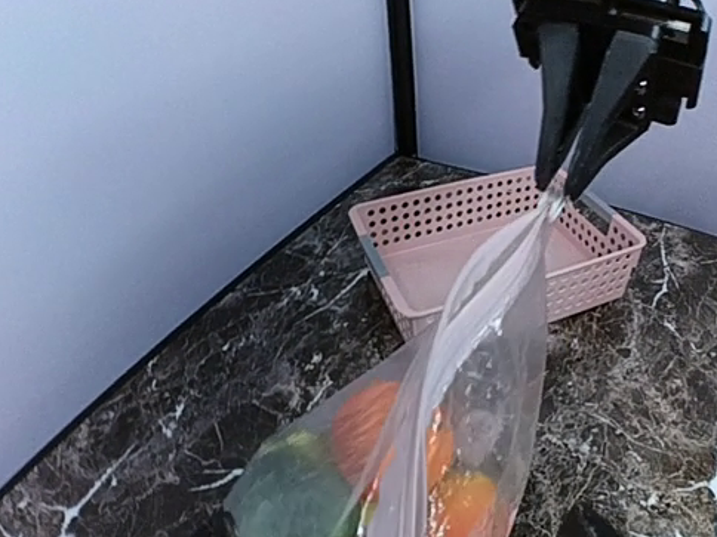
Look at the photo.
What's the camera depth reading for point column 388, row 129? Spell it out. Nine hundred one millimetres.
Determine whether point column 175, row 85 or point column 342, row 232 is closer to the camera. Point column 175, row 85.
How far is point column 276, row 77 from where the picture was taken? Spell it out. Six hundred forty-four millimetres.
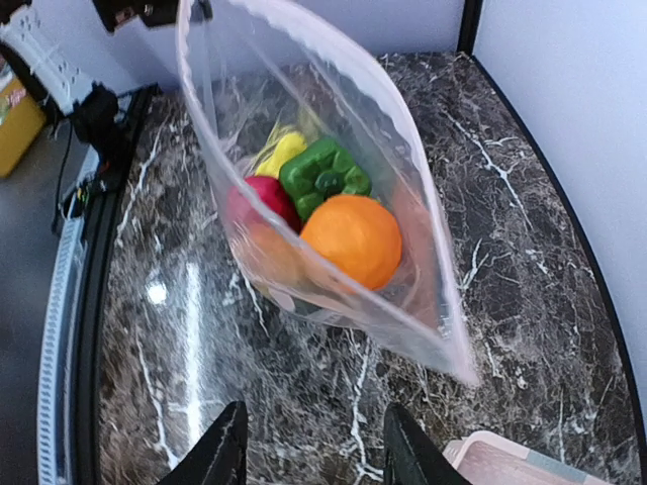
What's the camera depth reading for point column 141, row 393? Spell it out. Three hundred seventy-one millimetres.
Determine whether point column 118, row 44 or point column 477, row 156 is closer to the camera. Point column 477, row 156.
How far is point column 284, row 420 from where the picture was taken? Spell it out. Three hundred forty-eight millimetres.
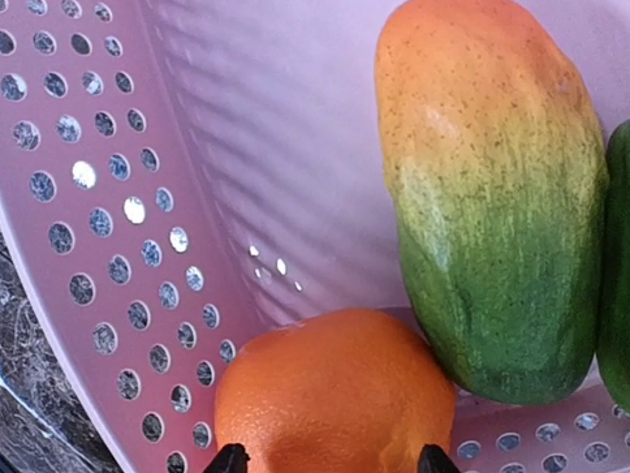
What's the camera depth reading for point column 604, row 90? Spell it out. One hundred fourteen millimetres.
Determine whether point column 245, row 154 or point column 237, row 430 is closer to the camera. Point column 237, row 430.
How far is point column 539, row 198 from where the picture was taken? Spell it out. Eighty-five millimetres.
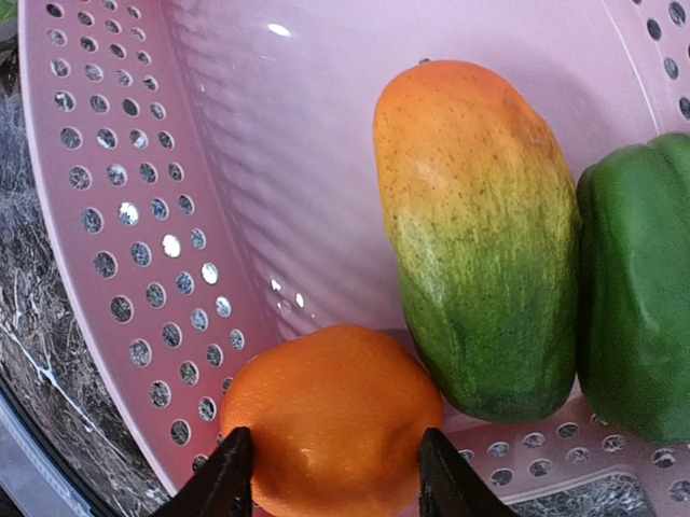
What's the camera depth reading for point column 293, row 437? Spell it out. Eighty-seven millimetres.
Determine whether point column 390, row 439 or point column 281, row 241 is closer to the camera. Point column 390, row 439.
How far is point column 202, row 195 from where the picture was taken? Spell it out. One hundred forty-seven millimetres.
